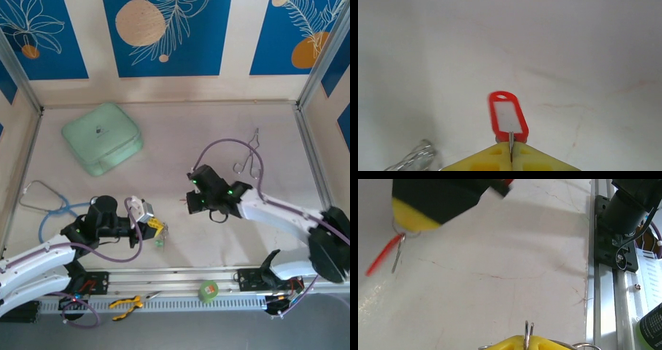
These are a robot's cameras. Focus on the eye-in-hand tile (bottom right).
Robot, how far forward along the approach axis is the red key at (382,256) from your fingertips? About 16.7 centimetres
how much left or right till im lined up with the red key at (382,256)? Left 16.2 centimetres
